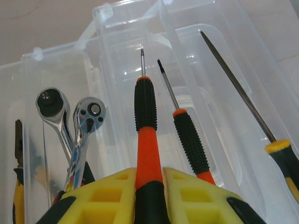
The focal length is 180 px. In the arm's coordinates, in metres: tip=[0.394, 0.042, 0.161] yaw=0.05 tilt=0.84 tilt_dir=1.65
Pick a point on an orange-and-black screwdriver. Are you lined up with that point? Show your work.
Orange-and-black screwdriver: at (146, 116)
Going straight down, the gripper lands at: (151, 177)
Error right in the picture ≈ -0.003 m
Error up in the picture ≈ 0.032 m
Picture right, in the arm's axes = (cos(yaw), sin(yaw)) = (cos(0.05), sin(0.05)) = (0.999, 0.050)
Picture up, in the arm's axes = (-sin(yaw), cos(yaw)) = (-0.050, 0.999)
Move = error right * picture right + error up * picture up = -0.003 * (0.999, 0.050) + 0.032 * (-0.050, 0.999) = (-0.005, 0.032) m
Goal = tip + move = (0.394, 0.042) + (-0.005, 0.032) = (0.389, 0.074) m
Distance to move = sqrt((-0.005)^2 + 0.032^2) = 0.032 m
Lined up (within 0.02 m)? 0.032 >= 0.02, so no
